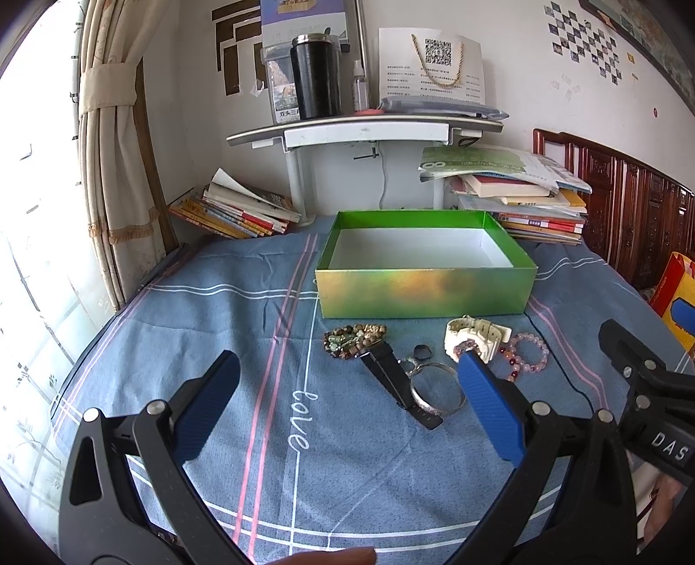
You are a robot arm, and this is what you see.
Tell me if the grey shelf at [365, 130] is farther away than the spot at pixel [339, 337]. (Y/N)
Y
